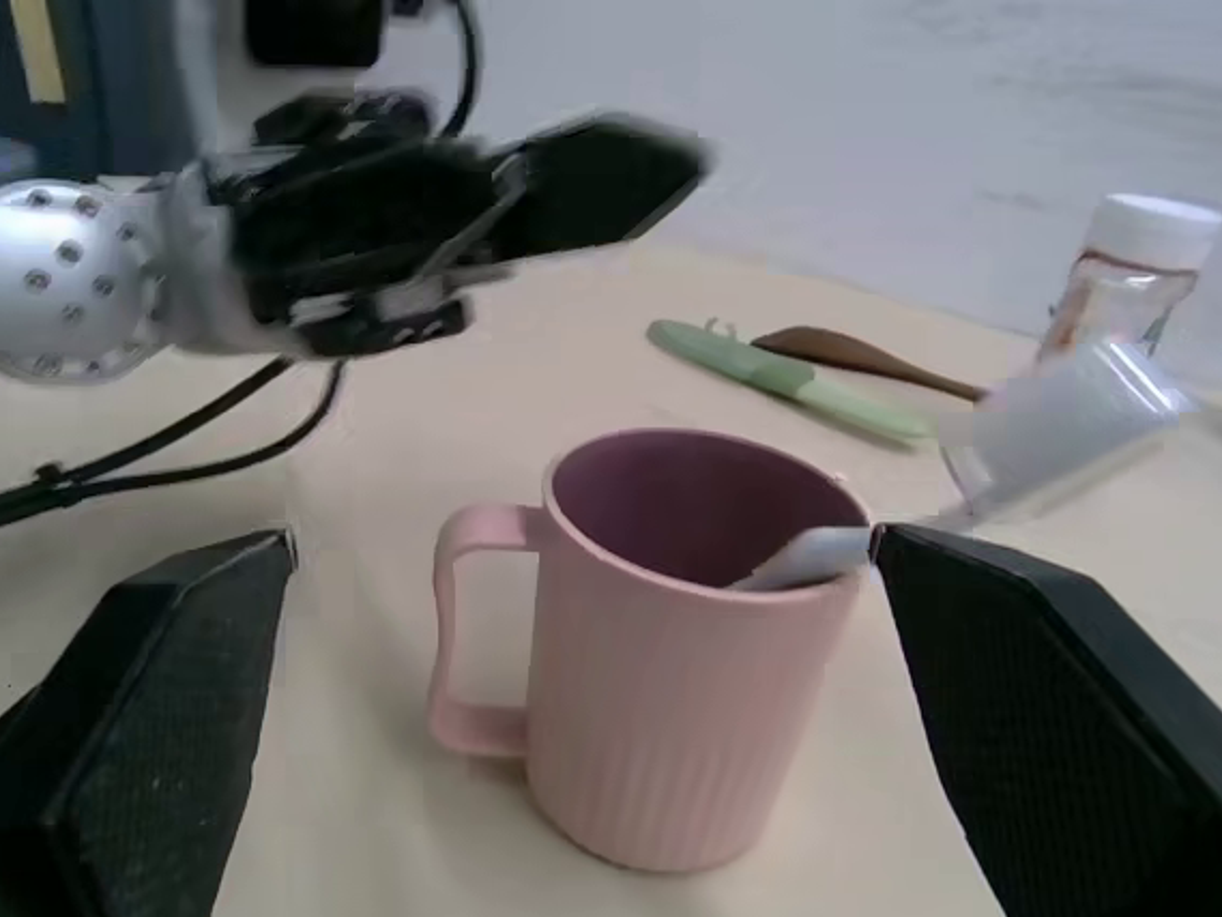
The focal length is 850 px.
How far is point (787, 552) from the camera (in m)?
0.189
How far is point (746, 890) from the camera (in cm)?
22.0
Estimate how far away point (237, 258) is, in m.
0.223
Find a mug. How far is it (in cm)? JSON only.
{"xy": [679, 647], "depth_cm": 18.4}
